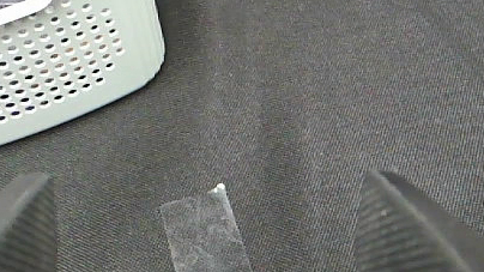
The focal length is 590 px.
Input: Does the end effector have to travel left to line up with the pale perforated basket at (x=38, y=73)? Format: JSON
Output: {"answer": true}
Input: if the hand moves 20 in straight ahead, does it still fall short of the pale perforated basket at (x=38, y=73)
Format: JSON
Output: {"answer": false}
